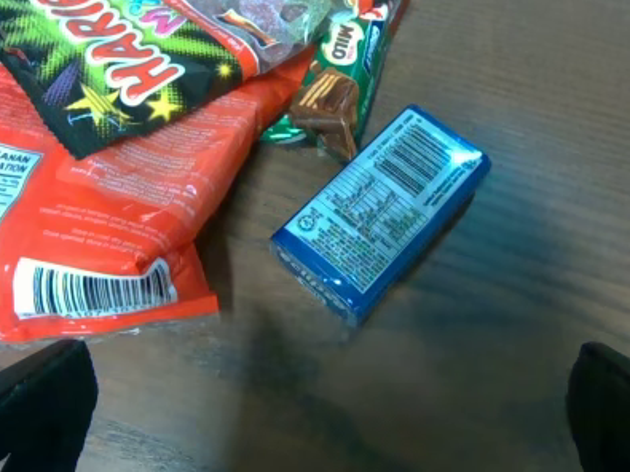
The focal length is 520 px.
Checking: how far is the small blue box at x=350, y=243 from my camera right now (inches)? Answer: approximately 6.6 inches
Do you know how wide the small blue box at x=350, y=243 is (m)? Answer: approximately 0.039 meters
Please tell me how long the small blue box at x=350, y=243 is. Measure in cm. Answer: approximately 7.7 centimeters
